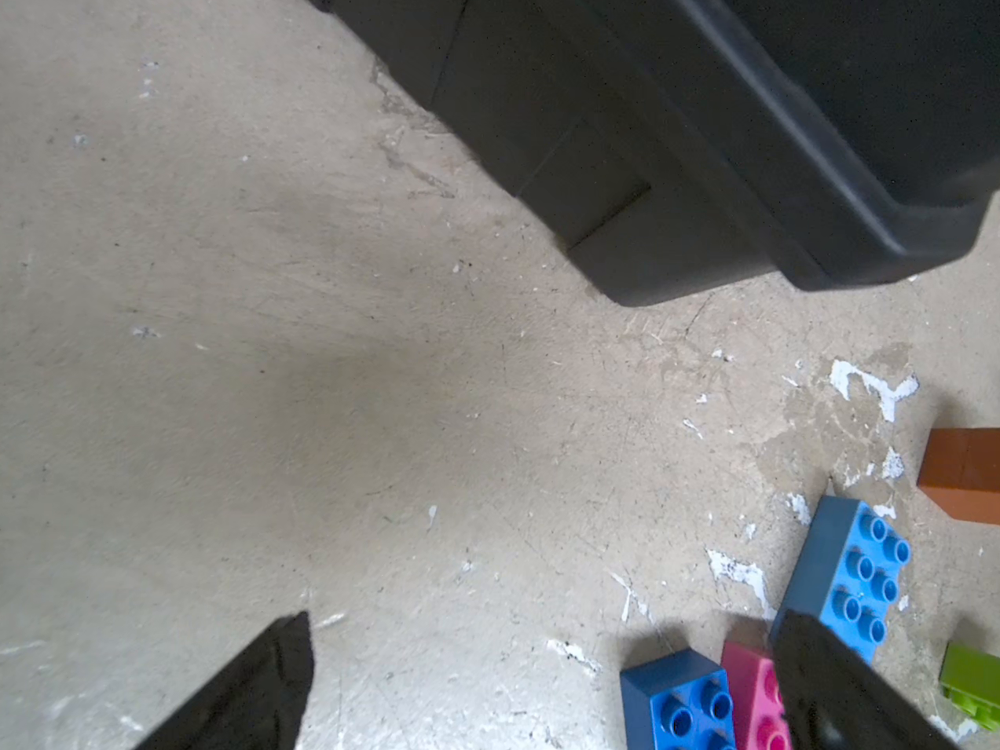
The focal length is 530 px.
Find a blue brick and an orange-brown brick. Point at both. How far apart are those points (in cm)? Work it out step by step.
Blue brick: pixel (679, 708), depth: about 16.9 cm
Orange-brown brick: pixel (988, 477), depth: about 23.5 cm
Difference across the image: about 16.3 cm
Depth difference = 23.5 - 16.9 = 6.6 cm
Total distance = sqrt(difference across the image^2 + depth difference^2) = sqrt(16.3^2 + 6.6^2) = 17.6 cm
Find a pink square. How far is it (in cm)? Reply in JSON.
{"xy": [763, 738], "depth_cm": 18.0}
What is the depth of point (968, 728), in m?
0.25
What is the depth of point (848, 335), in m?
0.26
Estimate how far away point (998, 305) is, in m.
0.31
